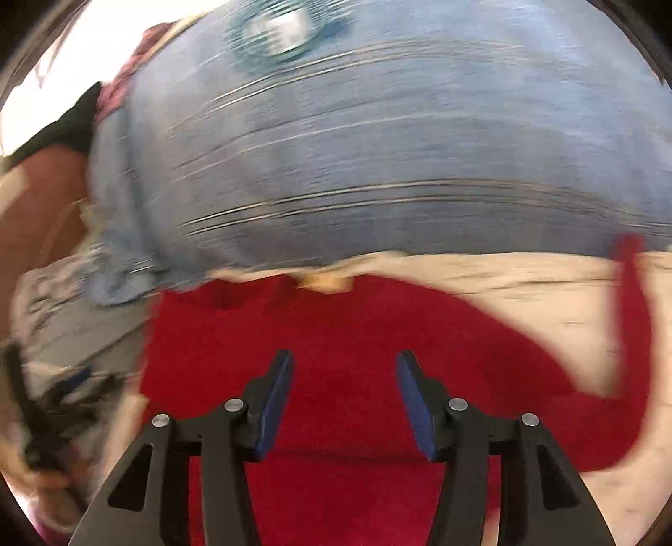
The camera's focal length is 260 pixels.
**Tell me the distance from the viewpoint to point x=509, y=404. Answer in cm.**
12 centimeters

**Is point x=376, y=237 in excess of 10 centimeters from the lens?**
Yes

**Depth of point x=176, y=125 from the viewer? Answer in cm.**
25 centimeters

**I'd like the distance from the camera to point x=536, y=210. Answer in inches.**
8 inches

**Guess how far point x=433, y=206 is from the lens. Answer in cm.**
23 centimeters

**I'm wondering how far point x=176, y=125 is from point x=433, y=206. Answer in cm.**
35 centimeters

